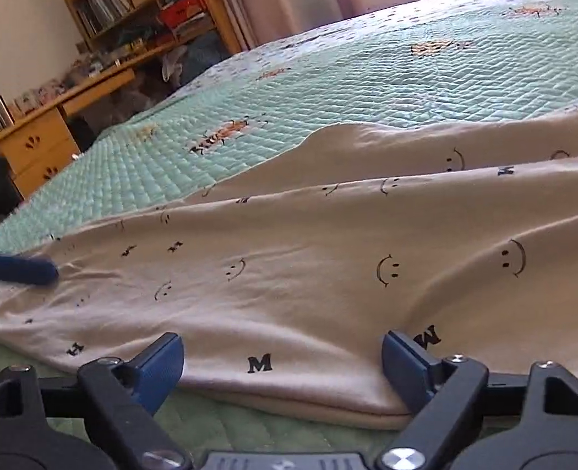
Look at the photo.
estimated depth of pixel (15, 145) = 1.39 m
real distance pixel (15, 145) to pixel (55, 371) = 1.60 m
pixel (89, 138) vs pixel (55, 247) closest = pixel (55, 247)
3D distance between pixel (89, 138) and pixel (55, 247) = 1.77 m
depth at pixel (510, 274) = 0.14 m
